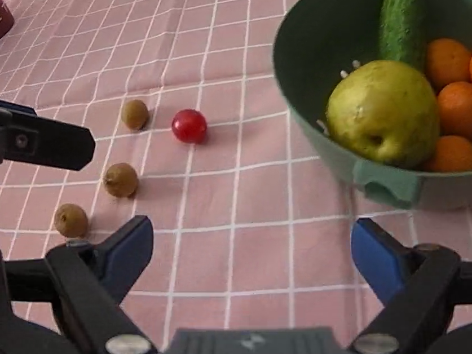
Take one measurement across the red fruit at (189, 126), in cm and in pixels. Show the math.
True size: about 2.7 cm
Endpoints: (171, 126), (207, 126)
Apparent size = 207 - 171 = 36 px
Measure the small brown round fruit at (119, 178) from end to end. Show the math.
True size: about 2.5 cm
Endpoints: (116, 163), (124, 197)
Apparent size = sqrt((124 - 116)^2 + (197 - 163)^2) = 35 px
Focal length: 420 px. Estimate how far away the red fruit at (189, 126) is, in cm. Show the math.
Depth = focal length * true size / apparent size = 420 * 2.7 / 36 = 31.5 cm
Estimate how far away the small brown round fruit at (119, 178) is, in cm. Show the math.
Depth = focal length * true size / apparent size = 420 * 2.5 / 35 = 30.0 cm
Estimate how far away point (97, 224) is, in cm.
29.4
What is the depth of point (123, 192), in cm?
29.4
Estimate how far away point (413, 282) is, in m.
0.075
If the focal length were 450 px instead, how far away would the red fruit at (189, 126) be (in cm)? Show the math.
Depth = focal length * true size / apparent size = 450 * 2.7 / 36 = 33.8 cm
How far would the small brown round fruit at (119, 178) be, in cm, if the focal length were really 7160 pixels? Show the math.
Depth = focal length * true size / apparent size = 7160 * 2.5 / 35 = 511.4 cm
